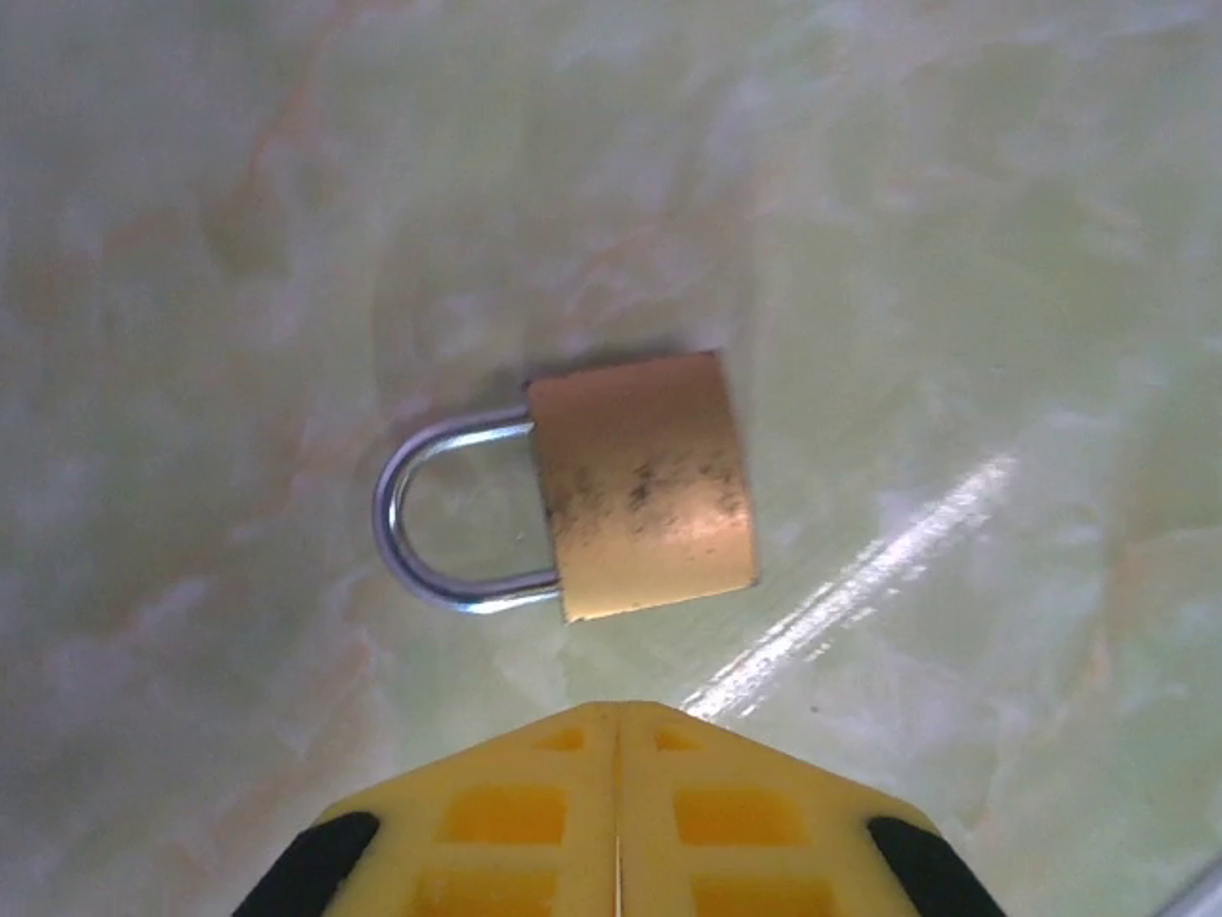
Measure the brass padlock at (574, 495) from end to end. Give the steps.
Physical span ≈ 7.6 cm
Edge pixels: (374, 534), (745, 462)
Span in the image = √((745 - 374)² + (534 - 462)²) = 378 px
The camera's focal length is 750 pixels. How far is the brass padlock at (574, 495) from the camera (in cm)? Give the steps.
Depth = focal length × physical span / span in the image = 750 × 7.6 / 378 = 15.1 cm
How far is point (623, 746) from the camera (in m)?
0.077
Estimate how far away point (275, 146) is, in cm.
14.9
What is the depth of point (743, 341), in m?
0.160
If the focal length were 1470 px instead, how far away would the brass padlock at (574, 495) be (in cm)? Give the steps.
Depth = focal length × physical span / span in the image = 1470 × 7.6 / 378 = 29.6 cm
